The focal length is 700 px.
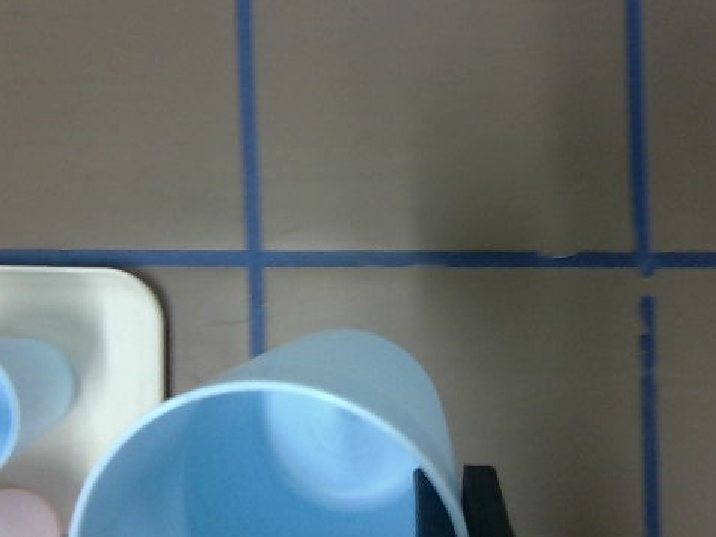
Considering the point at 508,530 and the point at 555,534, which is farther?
the point at 555,534

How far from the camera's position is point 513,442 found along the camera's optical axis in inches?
16.90

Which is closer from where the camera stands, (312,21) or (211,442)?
(211,442)

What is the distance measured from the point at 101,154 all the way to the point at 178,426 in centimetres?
30.7

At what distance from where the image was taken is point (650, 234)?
42.2 centimetres

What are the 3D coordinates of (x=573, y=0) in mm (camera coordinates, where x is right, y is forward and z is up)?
(133, 422, 165)

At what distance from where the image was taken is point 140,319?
1.434 feet

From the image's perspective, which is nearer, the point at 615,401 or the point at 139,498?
the point at 139,498

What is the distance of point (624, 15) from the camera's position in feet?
1.378

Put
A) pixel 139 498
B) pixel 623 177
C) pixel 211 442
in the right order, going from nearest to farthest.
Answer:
pixel 139 498
pixel 211 442
pixel 623 177

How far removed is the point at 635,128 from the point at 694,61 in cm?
5.6

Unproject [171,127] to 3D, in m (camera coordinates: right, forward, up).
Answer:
(-0.115, 0.437, 0.087)

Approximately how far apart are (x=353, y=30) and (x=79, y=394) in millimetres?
280

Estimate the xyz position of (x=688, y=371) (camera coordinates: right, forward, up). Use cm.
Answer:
(20.4, 42.2, -6.4)

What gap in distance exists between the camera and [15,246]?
44.4 cm

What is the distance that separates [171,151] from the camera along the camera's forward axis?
0.437 metres

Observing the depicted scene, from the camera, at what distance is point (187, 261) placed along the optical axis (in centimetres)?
43.9

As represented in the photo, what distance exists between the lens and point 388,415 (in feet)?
0.466

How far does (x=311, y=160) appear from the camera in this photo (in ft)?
1.420

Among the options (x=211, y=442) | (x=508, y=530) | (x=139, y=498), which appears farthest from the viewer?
(x=211, y=442)

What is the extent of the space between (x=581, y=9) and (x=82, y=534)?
39.8 cm

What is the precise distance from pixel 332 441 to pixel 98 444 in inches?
10.92

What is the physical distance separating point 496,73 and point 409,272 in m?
0.134
